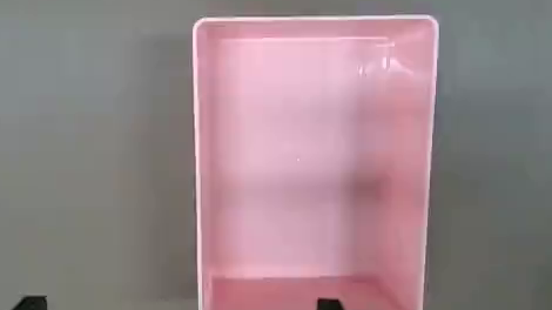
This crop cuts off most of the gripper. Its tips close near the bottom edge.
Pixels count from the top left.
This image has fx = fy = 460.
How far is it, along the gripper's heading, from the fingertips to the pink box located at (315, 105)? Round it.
41 cm

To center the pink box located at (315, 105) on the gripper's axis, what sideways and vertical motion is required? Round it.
right 13 cm / up 6 cm

